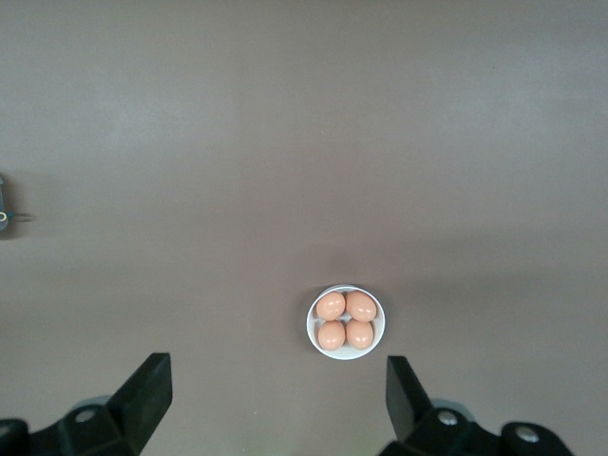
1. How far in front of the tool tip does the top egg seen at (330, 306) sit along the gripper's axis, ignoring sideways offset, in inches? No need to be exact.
~15 inches
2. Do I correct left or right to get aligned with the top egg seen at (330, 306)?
right
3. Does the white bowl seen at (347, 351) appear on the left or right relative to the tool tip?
right
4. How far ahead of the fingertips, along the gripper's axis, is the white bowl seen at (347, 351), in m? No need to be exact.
~0.38 metres
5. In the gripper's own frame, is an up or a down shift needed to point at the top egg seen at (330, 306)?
down
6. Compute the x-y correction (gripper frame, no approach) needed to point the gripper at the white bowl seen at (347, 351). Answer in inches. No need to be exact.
3 inches to the right, then 7 inches down
